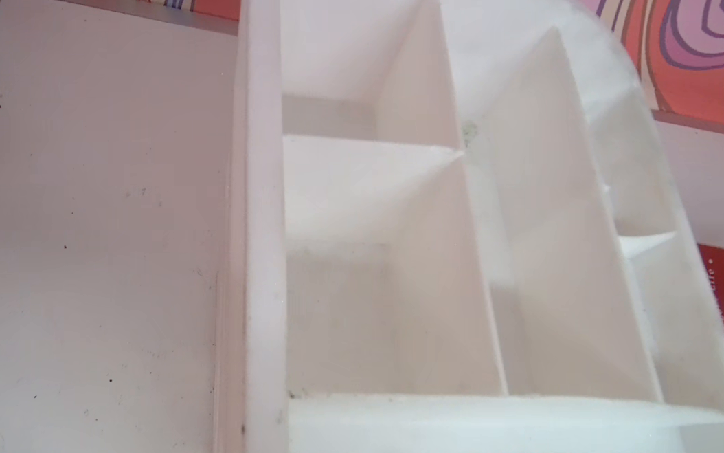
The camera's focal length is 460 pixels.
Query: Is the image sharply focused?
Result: No, the image is somewhat soft and lacks fine detail.
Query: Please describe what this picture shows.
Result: The picture shows an empty white plastic organizer with several divided compartments on a pale surface marked with small dark specks, with colourful patterned material visible at the upper right.
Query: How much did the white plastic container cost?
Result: The photo does not reveal what the container cost.
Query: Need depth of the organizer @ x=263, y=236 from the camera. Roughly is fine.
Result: About 106 millimetres.
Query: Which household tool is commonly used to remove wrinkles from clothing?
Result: An iron.
